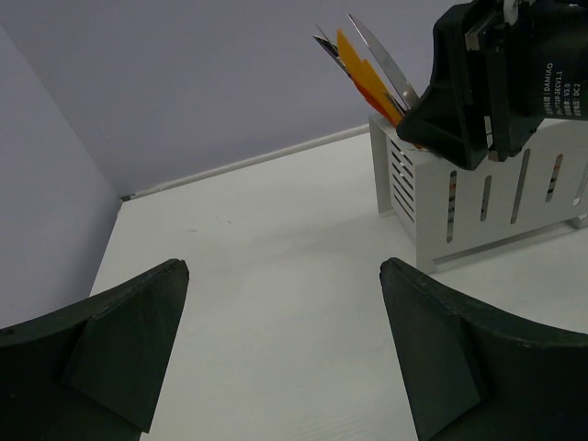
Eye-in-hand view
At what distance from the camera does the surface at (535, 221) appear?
about 33.1 cm
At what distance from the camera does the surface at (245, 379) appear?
about 31.0 cm
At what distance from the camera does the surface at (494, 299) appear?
about 31.4 cm
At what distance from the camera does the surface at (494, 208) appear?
about 31.1 cm
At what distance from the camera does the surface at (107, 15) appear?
about 47.7 cm
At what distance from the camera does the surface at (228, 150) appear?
about 62.5 cm
